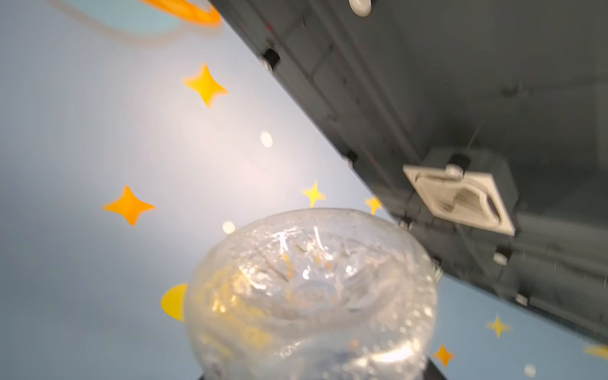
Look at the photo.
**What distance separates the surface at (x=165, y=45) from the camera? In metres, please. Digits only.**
0.378

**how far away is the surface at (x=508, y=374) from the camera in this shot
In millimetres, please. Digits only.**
574

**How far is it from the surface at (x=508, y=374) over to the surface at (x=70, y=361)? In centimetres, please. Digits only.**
91.1

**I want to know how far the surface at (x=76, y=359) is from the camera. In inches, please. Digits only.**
15.6

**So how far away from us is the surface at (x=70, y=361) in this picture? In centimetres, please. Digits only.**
39.2

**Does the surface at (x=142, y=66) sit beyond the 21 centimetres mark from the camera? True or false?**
true

